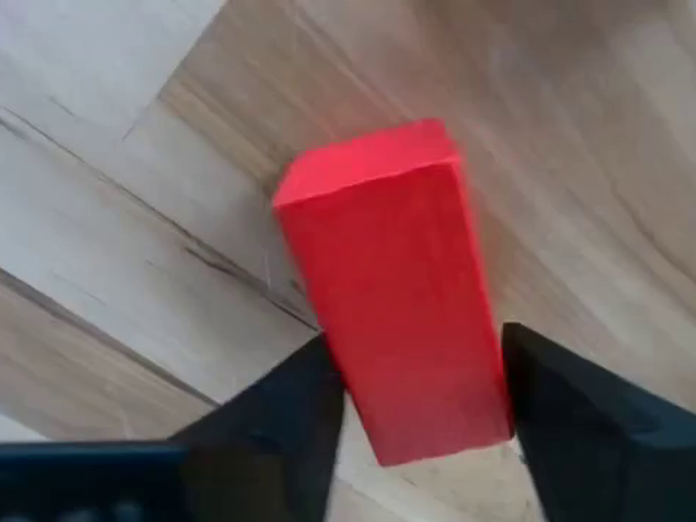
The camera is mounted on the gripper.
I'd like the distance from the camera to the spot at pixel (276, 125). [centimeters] 9.6 centimeters
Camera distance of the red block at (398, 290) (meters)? 0.075 meters
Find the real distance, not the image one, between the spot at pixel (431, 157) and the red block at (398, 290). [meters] 0.021 meters
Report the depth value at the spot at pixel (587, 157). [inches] 3.7 inches
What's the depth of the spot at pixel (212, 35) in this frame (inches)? 3.5 inches
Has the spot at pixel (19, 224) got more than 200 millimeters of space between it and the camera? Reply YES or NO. NO
